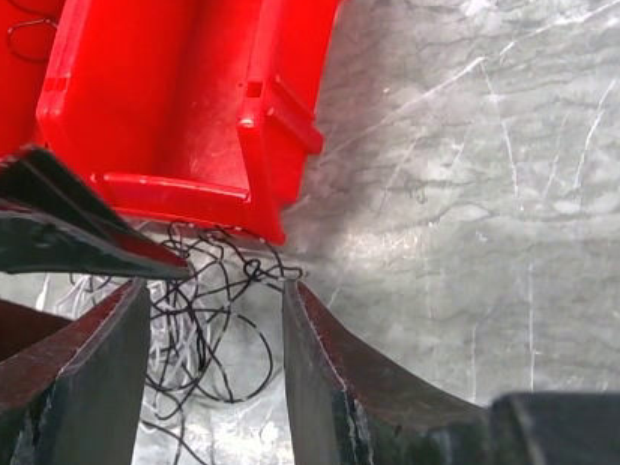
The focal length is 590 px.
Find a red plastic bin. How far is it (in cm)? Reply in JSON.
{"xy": [179, 98], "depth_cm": 36.0}
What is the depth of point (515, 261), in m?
0.25
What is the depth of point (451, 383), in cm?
25.7
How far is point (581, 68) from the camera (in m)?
0.26
